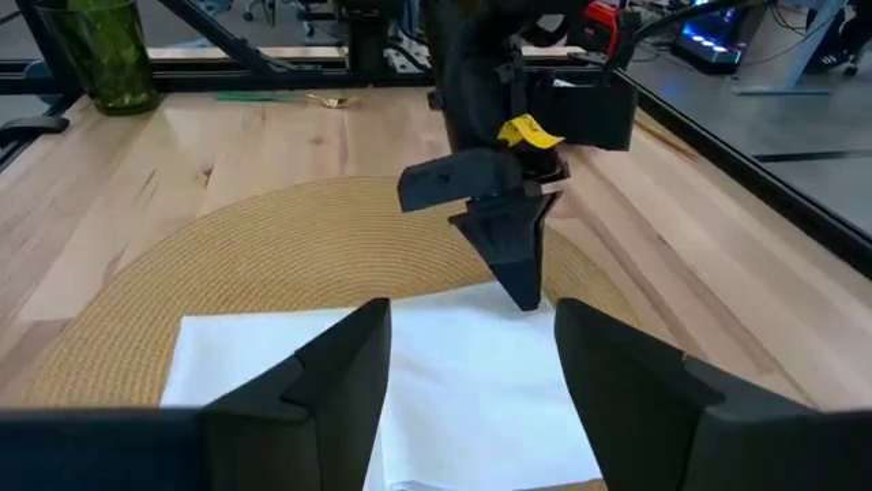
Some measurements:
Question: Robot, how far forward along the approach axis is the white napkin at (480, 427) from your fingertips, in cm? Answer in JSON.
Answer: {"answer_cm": 9.3}

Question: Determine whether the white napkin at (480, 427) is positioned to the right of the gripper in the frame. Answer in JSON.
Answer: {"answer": true}

